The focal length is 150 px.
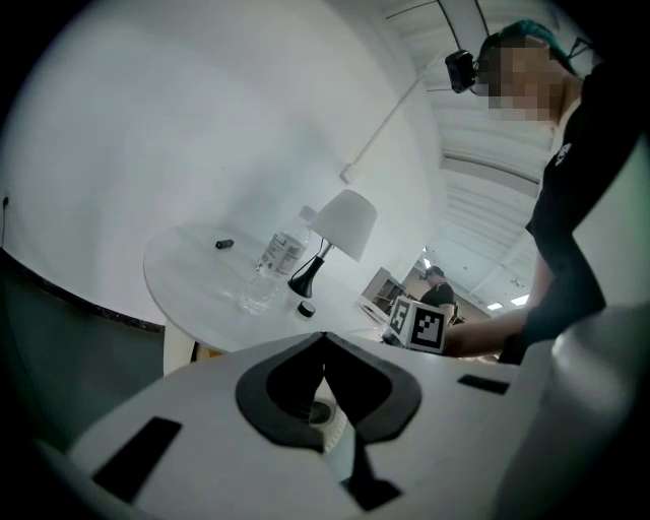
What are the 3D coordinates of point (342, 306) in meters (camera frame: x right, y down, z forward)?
(0.077, 0.197, 0.629)

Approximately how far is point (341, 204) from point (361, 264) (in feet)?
2.898

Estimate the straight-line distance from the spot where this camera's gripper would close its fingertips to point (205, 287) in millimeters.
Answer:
264

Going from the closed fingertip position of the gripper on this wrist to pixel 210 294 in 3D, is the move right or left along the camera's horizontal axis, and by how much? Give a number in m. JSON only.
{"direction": "left", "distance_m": 0.215}

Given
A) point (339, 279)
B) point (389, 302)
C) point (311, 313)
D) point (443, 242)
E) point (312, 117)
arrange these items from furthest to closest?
point (443, 242)
point (389, 302)
point (339, 279)
point (312, 117)
point (311, 313)

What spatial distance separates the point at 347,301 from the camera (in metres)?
0.738

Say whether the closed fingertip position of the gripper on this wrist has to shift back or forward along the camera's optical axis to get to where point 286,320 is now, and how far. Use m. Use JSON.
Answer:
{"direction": "forward", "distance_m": 0.212}

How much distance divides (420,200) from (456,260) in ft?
9.117

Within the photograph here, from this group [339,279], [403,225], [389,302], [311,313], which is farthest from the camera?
[389,302]

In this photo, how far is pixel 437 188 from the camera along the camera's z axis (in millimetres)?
1483

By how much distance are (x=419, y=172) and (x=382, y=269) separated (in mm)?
992

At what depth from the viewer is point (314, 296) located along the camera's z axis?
0.545 m

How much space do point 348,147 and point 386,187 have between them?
437 millimetres

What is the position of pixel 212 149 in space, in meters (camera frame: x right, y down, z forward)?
(-0.411, -0.405, 0.415)

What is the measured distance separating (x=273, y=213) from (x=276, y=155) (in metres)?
0.256

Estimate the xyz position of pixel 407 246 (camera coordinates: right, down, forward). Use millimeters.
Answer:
(947, -153, 1616)

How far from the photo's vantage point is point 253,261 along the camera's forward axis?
476 mm

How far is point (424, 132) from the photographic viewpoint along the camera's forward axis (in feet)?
3.145

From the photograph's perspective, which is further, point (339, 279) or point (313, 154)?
point (339, 279)

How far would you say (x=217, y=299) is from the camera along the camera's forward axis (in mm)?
242

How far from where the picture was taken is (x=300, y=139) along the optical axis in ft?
1.879

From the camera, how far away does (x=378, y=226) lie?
1155 mm

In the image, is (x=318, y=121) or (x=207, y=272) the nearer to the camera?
(x=207, y=272)

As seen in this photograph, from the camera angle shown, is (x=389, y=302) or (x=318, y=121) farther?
(x=389, y=302)

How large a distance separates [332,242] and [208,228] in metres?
0.452

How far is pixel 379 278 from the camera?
1.408 metres

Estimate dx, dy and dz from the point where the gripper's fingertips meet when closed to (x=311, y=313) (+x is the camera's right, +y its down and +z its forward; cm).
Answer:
(-4.3, 8.8, 27.8)
